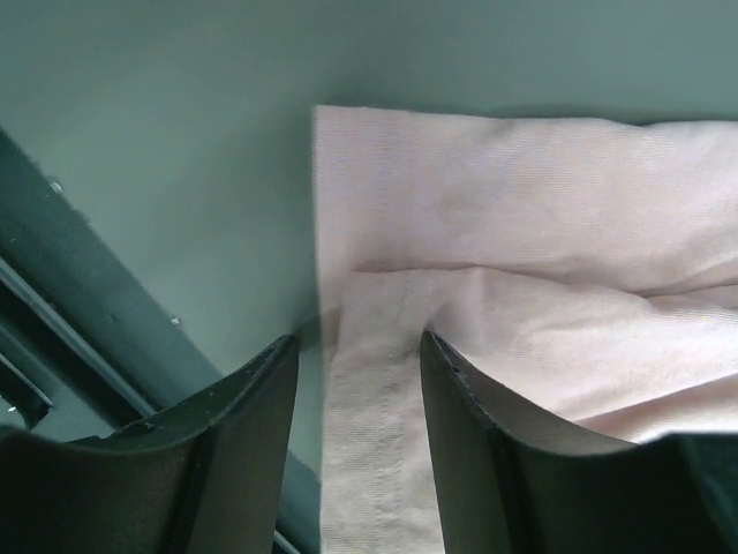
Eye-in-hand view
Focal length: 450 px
The surface at column 426, row 350 appears at a camera distance of 137 millimeters.
How much farther the surface at column 375, row 308 is than the surface at column 321, row 134 from the camera: 22 millimeters.
The surface at column 17, row 59 appears at a camera distance of 112 millimeters.
The surface at column 426, row 350 and the surface at column 375, row 308 sit about 23 millimeters from each other.
The depth at the surface at column 663, row 419 is 157 millimeters.
